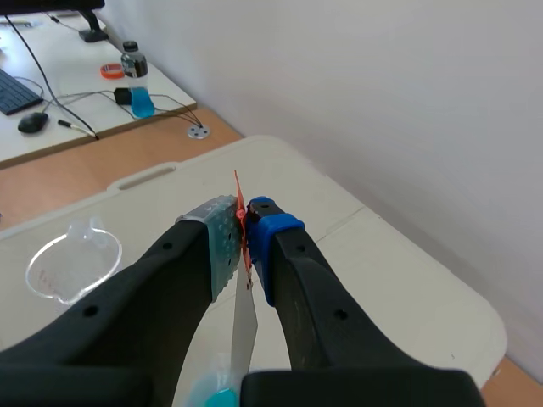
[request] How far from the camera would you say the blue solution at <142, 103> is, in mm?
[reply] About 1037 millimeters
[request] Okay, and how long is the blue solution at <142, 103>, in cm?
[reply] About 9.0 centimeters
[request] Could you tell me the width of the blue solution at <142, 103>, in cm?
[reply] About 6.1 centimeters
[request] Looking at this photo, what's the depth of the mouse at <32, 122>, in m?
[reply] About 0.948 meters
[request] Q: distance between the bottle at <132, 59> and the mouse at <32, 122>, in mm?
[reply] About 348 millimeters
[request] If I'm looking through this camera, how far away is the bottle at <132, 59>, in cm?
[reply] About 92.0 centimeters
